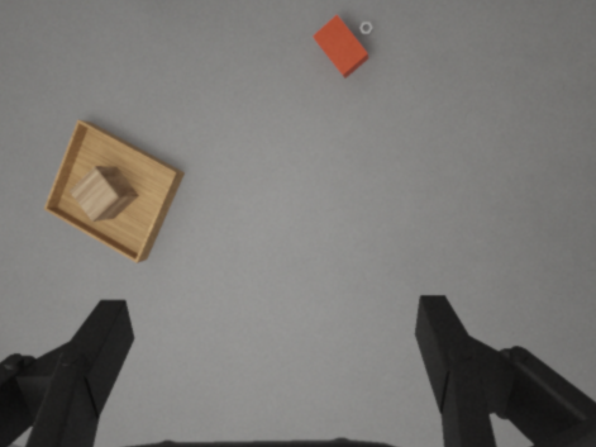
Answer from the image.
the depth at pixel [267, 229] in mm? Roughly 457 mm
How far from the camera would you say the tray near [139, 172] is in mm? Roughly 478 mm
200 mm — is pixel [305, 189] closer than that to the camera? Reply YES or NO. NO
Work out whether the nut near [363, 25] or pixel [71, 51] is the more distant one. Pixel [71, 51]
